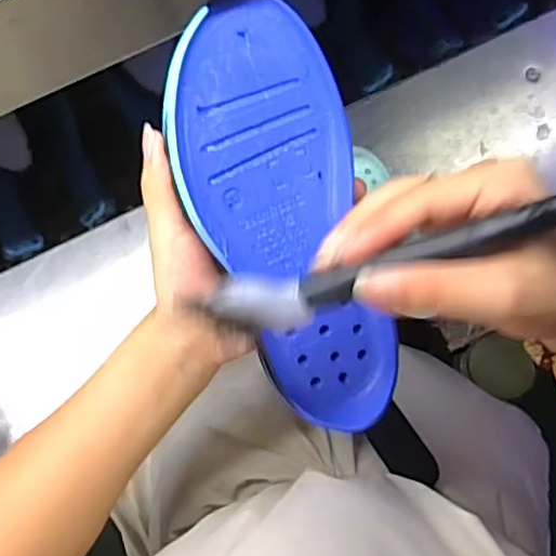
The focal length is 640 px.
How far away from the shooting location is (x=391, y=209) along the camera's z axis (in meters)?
0.25

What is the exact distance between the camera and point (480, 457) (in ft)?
1.59

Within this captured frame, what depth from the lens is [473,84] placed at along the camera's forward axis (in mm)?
715

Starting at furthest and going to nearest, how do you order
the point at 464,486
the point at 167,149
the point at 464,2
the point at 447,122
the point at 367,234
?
the point at 464,2, the point at 447,122, the point at 464,486, the point at 167,149, the point at 367,234

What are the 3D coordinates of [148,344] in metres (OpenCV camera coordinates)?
(-0.067, 0.034, 0.336)

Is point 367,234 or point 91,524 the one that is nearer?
point 367,234

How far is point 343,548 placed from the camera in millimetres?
266

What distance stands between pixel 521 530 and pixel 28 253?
1.873 feet

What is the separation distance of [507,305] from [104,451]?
0.22 m

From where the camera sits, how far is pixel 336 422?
0.34 meters

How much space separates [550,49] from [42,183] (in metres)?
0.60

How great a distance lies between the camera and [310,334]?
0.34 meters

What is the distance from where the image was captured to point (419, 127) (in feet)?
2.32

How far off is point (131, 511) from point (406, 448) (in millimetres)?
231

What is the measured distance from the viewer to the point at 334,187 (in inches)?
12.67

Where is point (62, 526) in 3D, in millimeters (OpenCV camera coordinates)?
(-111, 128, 338)

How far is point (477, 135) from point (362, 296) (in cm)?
53.0

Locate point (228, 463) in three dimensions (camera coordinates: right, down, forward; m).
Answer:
(-0.035, 0.132, 0.462)

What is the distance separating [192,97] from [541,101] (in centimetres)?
55.0

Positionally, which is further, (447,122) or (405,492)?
(447,122)

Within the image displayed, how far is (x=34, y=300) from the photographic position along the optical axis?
2.242ft

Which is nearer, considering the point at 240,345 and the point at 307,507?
the point at 307,507

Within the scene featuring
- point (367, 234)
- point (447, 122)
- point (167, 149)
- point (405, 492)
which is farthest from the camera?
point (447, 122)
